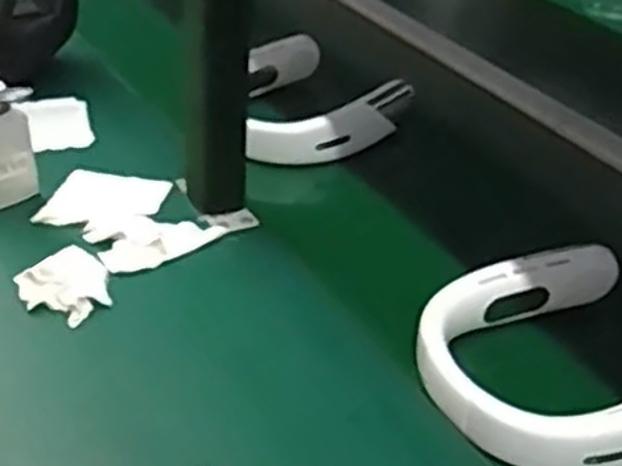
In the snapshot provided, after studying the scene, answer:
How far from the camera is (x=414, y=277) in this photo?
0.707m

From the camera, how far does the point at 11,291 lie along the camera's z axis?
68.3 centimetres

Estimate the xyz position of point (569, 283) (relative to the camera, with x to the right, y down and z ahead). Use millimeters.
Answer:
(204, 40, 703)

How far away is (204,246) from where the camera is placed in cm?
75.6

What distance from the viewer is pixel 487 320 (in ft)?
2.266

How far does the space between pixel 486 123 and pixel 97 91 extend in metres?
0.541

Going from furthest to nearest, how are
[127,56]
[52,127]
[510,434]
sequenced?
[127,56], [52,127], [510,434]

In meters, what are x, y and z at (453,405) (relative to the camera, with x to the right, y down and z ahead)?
(0.096, 0.117, 0.594)

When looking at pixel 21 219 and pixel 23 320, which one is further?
pixel 21 219

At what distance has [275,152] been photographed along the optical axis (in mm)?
882

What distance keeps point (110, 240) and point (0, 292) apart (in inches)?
4.14

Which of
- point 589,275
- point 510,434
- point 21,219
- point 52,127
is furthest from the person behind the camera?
point 52,127

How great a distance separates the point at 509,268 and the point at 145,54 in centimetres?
103.3

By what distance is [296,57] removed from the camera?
3.497 ft

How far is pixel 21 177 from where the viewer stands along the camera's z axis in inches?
30.89

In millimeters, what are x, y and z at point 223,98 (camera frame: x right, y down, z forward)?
(-75, -115, 777)

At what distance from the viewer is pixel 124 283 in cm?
70.7

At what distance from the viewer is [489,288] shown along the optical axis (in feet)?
2.245

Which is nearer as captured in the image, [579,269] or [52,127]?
[579,269]

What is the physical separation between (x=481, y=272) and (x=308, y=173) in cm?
27.8

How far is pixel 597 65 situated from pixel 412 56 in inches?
43.72

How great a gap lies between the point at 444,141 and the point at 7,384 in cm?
81.1

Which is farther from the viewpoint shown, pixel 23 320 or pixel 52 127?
pixel 52 127
